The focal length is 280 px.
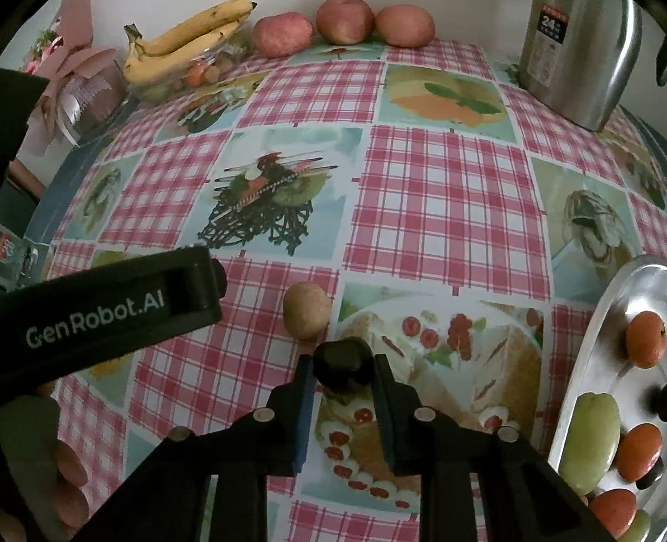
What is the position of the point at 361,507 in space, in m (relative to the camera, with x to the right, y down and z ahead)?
(0.013, 0.112, 0.096)

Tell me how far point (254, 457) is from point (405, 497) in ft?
0.294

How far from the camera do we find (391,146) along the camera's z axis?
0.177m

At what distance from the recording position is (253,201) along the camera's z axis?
176 mm

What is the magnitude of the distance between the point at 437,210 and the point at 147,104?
0.457 meters

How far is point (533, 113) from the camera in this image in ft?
0.591

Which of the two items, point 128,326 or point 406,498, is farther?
point 406,498

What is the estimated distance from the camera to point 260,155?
0.194 m

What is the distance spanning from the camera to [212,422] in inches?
4.85

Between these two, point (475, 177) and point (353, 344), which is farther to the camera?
point (475, 177)

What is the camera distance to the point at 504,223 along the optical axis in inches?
5.60

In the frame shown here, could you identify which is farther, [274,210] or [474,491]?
[274,210]

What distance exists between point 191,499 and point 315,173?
0.593 feet

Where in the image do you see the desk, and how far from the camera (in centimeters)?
[449, 197], 15.4 centimeters

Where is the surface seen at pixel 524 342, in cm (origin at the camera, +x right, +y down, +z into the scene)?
(9.9, 3.5, 11.5)

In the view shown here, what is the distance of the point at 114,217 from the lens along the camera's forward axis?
20.7 cm

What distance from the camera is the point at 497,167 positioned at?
159mm

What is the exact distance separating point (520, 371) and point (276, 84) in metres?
0.317

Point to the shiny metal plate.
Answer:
(612, 297)
